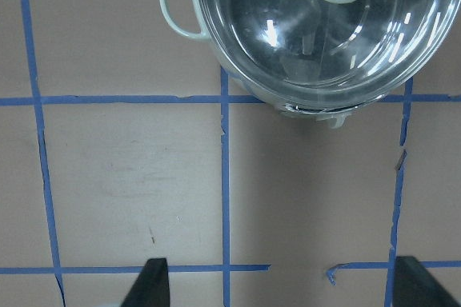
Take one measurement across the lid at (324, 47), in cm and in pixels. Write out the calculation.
Actual size ≈ 20.1 cm
Edge pixels: (219, 47), (437, 47)
Size in the image = 437 - 219 = 218 px
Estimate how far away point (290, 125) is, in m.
0.495
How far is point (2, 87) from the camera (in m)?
0.473
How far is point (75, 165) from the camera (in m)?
0.499
